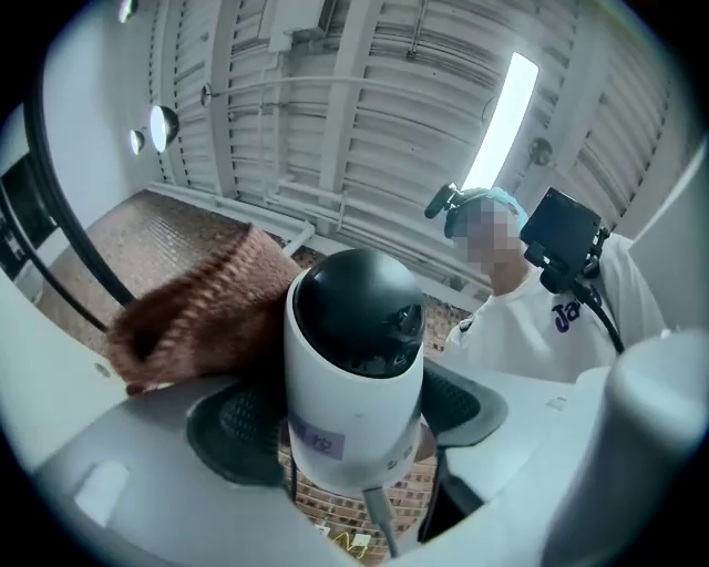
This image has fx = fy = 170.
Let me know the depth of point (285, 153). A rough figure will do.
Roughly 163cm from the viewpoint.
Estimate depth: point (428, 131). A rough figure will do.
Approximately 115cm.
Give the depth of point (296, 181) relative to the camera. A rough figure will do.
Estimated at 189cm.
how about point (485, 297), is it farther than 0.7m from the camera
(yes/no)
yes
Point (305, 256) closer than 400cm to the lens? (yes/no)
yes
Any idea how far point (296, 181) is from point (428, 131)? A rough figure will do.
Best guess: 159cm.
